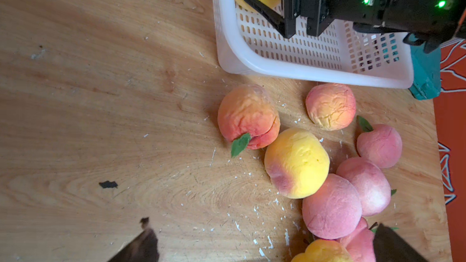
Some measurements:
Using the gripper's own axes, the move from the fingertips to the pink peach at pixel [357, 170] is 5.8 in to the right, 4.4 in down and 7.2 in forward.
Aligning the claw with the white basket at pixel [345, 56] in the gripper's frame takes 6.9 in to the right and 0.3 in up.
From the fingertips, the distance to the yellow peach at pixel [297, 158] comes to 5.6 in.
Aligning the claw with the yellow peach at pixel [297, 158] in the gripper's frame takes 1.7 in to the right and 2.0 in down.
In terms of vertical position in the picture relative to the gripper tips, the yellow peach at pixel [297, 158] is further up.
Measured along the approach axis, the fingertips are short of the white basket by 14.4 in.
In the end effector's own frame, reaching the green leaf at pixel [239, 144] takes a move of 0.8 in to the left, 1.4 in down and 5.2 in forward.
